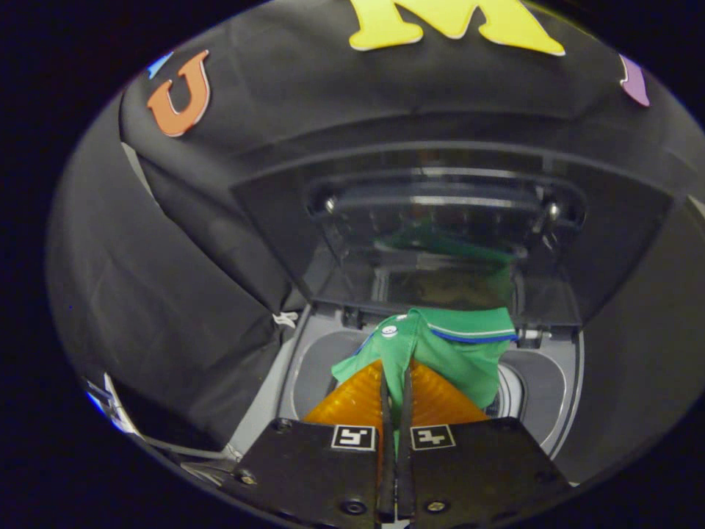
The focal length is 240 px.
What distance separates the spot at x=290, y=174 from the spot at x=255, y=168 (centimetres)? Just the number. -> 47.7
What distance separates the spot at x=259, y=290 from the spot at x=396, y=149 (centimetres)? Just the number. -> 97.2
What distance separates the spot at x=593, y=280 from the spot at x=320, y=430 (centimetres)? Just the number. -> 21.9
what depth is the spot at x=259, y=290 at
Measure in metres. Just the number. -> 0.971
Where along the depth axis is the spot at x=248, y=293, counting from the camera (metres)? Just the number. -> 0.948
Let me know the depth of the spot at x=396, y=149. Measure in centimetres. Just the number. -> 11.8
